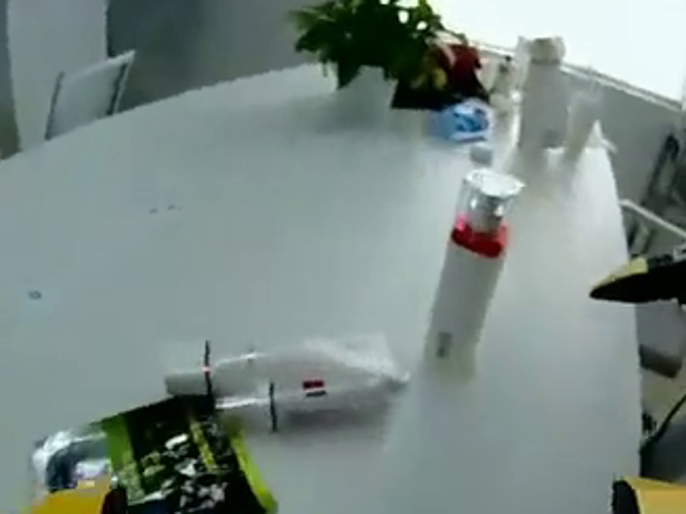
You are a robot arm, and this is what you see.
**8cm of clearance, enough for the white bottle located at [477, 240]? Return a boolean.**
true

**What's farther from the viewpoint: the plant located at [384, 26] or the white bottle located at [477, 240]? Use a full sentence.**
Between the plant located at [384, 26] and the white bottle located at [477, 240], the greater distance from the camera belongs to the plant.

**how far apart the plant located at [384, 26] and the white bottle located at [477, 240]
Report lengths in cm. No need to be exact. Use a full sentence.**
The estimated distance from the white bottle located at [477, 240] to the plant located at [384, 26] is 78cm.

